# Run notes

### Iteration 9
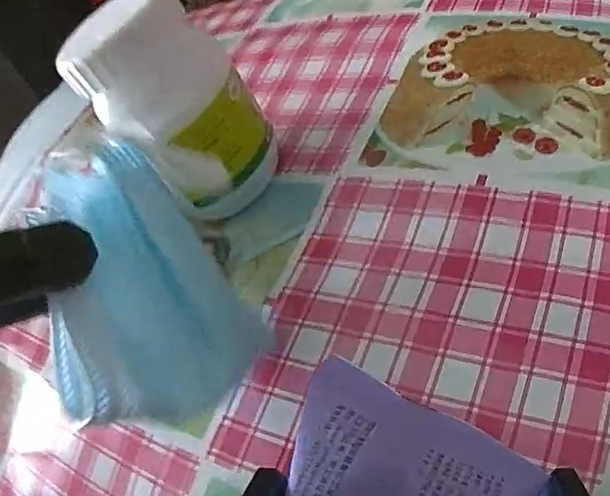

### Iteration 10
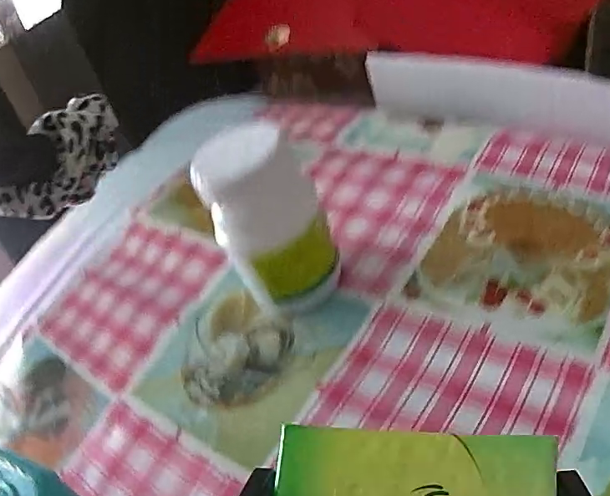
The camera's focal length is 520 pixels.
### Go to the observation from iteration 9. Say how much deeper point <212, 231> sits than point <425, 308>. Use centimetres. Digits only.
7.1

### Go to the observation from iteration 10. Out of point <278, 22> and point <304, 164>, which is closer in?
point <304, 164>

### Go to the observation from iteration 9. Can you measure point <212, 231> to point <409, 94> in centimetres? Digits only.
10.8

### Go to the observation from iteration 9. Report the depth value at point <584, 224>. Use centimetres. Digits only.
15.4

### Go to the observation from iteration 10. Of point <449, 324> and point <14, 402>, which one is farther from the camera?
point <14, 402>

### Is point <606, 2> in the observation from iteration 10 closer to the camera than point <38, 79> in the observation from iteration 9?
yes

